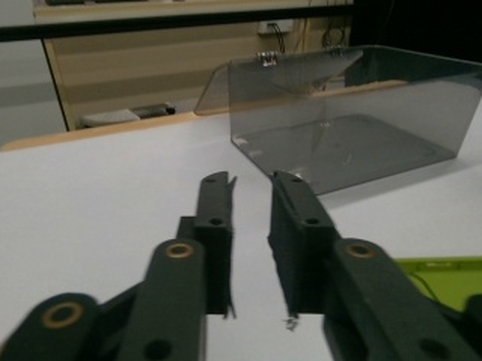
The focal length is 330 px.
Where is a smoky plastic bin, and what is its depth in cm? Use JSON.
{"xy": [351, 116], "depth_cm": 27.8}
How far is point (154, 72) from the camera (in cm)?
145.0
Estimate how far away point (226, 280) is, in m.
0.080
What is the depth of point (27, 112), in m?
1.314
